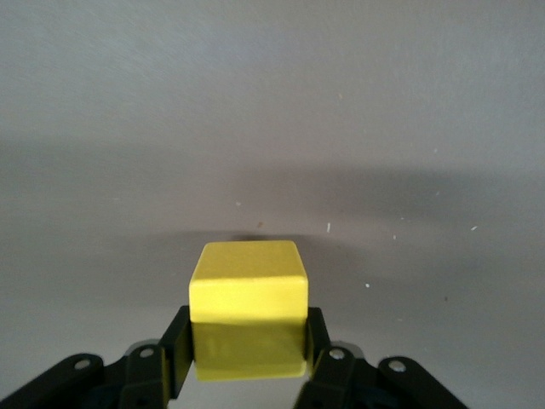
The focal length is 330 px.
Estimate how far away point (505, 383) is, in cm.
24.1
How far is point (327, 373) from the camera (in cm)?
10.4
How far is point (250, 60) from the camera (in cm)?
18.3
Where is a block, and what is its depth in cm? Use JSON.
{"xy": [248, 315], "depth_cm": 13.9}
